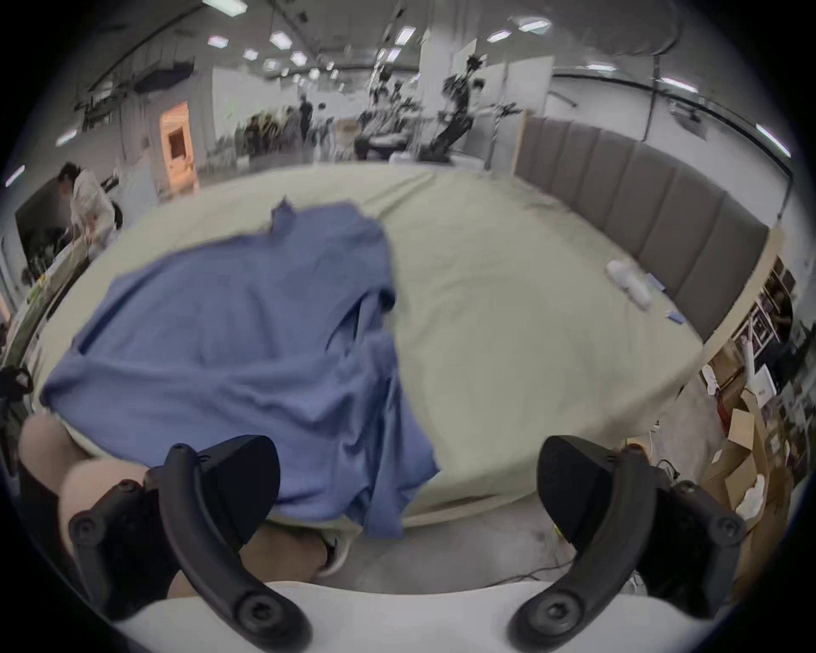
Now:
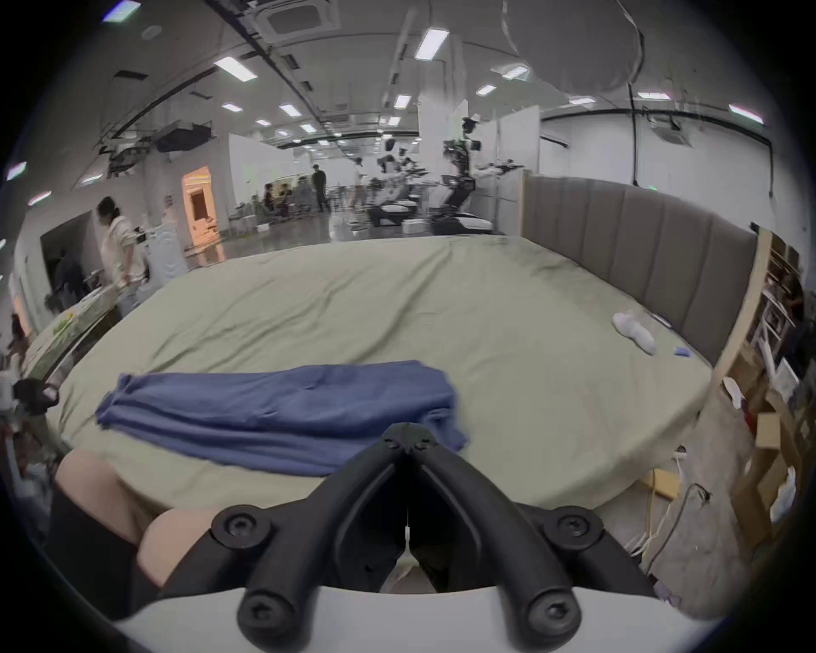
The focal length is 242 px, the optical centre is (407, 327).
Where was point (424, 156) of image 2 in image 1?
[421, 93]
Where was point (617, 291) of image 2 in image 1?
[612, 243]
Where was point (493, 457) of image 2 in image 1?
[457, 396]
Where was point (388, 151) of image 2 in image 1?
[382, 81]
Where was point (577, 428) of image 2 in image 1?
[563, 373]
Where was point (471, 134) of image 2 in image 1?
[475, 72]
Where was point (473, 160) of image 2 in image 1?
[473, 98]
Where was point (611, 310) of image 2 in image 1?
[606, 257]
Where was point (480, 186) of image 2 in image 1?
[477, 126]
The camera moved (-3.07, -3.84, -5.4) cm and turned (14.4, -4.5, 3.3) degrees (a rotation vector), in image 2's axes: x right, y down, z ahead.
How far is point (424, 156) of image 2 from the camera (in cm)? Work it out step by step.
Match in image 1: (421, 93)
Lens distortion: too large to triangulate
Depth ~ 508.8 cm
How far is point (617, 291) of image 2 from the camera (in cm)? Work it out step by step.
Match in image 1: (612, 243)
Lens distortion: too large to triangulate
Depth ~ 58.7 cm
